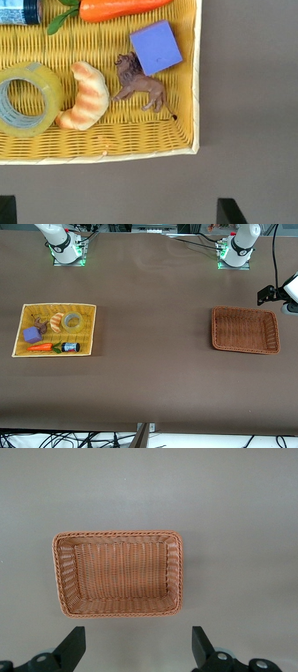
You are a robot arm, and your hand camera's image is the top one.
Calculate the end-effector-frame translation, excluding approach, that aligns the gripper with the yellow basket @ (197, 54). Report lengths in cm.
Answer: 9.4 right and 6.0 up
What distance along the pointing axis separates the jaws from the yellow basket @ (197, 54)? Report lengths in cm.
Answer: 34.2
